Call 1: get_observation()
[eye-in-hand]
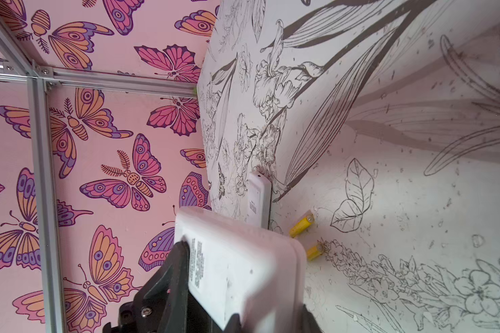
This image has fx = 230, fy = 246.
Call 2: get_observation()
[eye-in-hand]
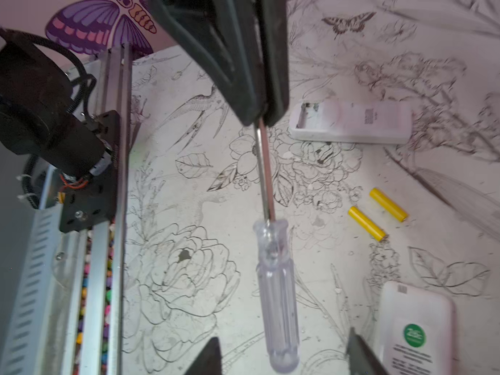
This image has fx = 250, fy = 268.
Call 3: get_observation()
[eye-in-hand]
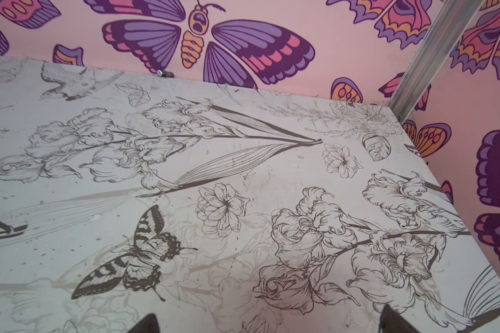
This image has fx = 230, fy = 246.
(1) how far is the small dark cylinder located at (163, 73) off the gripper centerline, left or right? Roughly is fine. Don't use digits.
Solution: Left by eighteen centimetres.
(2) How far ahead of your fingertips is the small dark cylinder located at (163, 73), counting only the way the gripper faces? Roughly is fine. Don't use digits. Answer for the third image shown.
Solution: Forty centimetres.
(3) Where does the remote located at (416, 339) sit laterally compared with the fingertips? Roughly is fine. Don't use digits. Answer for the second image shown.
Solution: Right by ten centimetres.
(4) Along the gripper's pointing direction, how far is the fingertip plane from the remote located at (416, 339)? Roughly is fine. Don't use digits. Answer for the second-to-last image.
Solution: Six centimetres.
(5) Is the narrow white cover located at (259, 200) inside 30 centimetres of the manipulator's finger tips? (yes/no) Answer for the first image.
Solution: Yes.
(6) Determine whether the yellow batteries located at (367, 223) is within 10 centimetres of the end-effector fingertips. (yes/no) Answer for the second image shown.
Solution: No.
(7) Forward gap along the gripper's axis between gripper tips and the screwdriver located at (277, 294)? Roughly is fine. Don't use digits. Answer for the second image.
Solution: Two centimetres.
